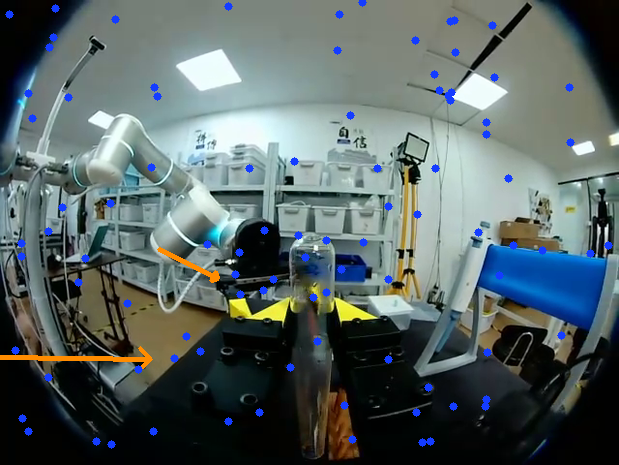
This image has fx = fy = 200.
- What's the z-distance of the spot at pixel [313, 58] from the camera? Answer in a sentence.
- In this image, the depth of the spot at pixel [313, 58] is roughly 150 cm.
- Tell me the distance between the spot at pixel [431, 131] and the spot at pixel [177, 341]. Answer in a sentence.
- The distance separating the spot at pixel [431, 131] and the spot at pixel [177, 341] is roughly 375 cm.
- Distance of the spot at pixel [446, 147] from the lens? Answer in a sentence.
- Measured from the camera, the spot at pixel [446, 147] is 225 cm away.
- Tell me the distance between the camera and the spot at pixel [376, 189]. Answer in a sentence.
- The distance between the lens and the spot at pixel [376, 189] is 179 cm.
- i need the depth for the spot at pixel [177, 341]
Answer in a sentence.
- From the viewpoint of this photo, the spot at pixel [177, 341] is 124 cm away.
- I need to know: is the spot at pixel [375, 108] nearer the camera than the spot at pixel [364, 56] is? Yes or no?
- no
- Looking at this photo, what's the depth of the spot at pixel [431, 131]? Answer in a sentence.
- The distance from the camera to the spot at pixel [431, 131] comes out to 226 cm.
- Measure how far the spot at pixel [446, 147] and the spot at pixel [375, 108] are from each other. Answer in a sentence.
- The vector from the spot at pixel [446, 147] to the spot at pixel [375, 108] has a length of 113 cm.
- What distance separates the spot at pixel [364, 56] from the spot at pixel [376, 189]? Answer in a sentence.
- The direct distance between the spot at pixel [364, 56] and the spot at pixel [376, 189] works out to 134 cm.
